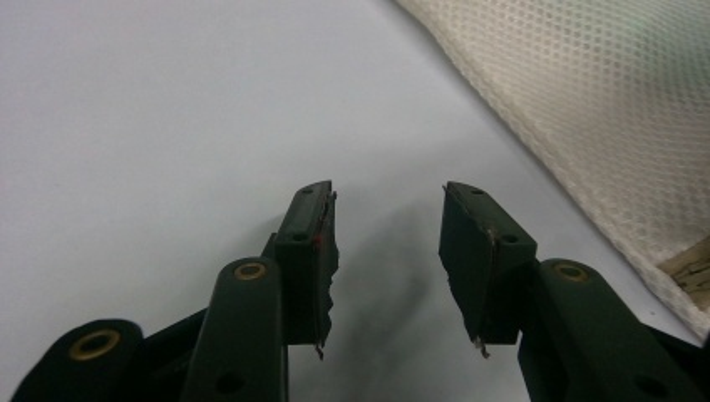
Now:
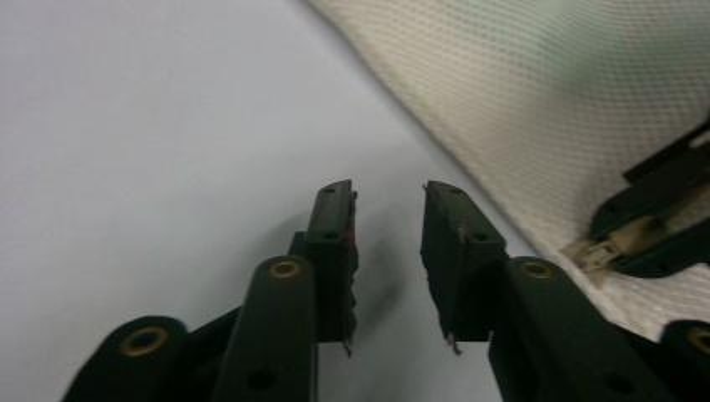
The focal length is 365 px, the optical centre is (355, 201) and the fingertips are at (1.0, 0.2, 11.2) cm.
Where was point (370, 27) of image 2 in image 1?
[457, 23]
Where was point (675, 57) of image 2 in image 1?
out of view
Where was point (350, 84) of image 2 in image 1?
[433, 81]
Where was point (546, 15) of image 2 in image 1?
[647, 14]
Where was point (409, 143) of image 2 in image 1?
[493, 143]
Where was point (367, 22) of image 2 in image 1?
[454, 18]
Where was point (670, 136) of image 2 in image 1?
out of view
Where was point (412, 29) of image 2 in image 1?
[501, 26]
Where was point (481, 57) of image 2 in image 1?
[574, 56]
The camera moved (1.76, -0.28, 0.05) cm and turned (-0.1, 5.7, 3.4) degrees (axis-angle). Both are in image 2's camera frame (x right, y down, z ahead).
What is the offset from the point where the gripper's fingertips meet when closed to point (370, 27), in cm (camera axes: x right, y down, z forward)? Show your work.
Same point in image 1: (457, 23)
Lens distortion: small
With the camera's turn undone = (457, 23) rotated by (0.1, -5.7, -3.4) degrees = (408, 21)
Parallax in x = 408 - 370 = 38 px
Pixels from centre = 408 - 355 = 53 px
Depth = (focal length * move right - pixels from centre * move ahead) / parallax = (365 * 1.76 - 53 * 0.05) / 38 = (642.4 - 2.65) / 38 = 639.75 / 38 = 16.8 cm
Right of the camera = (x - centre x) * depth / focal length = (370 - 355) * 16.8 / 365 = 0.7 cm
Down from the camera = (y - centre y) * depth / focal length = (27 - 201) * 16.8 / 365 = -8.0 cm
From the fingertips = (right, down, depth) - fingertips = (0.7, -8.0, 16.8) - (1.0, 0.2, 11.2) = (-0.3, -8.2, 5.6) cm
Between the fingers? no
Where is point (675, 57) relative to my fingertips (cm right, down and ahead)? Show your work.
Same point in image 1: out of view, so can't triangulate
Estimated depth ~ 16.1 cm
Right of the camera ~ 14.3 cm
Down from the camera ~ -6.4 cm
From the fingertips = (right, down, depth) - fingertips = (14.3, -6.4, 16.1) - (1.0, 0.2, 11.2) = (13.3, -6.6, 4.9) cm
Between the fingers? no
